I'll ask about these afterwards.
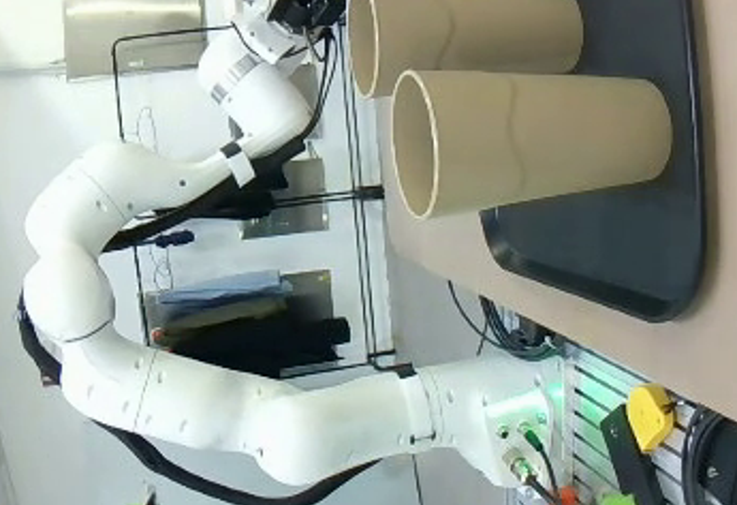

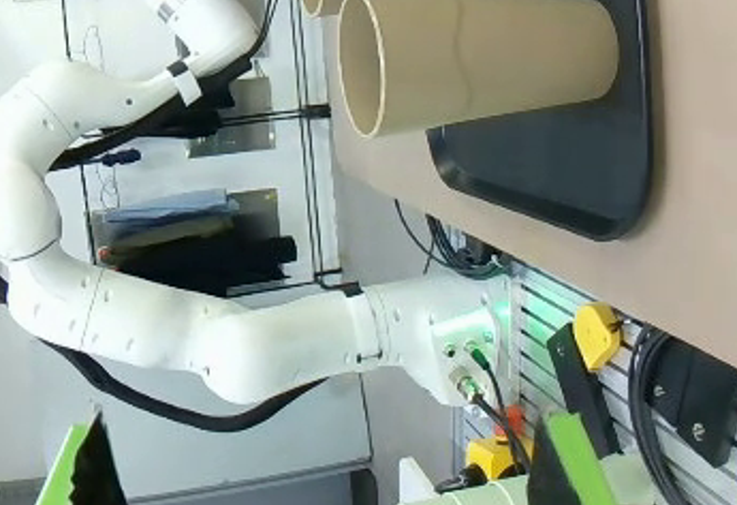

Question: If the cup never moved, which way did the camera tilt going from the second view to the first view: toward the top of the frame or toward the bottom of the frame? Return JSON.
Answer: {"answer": "toward the top of the frame"}

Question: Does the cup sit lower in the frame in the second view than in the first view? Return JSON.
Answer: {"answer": "no"}

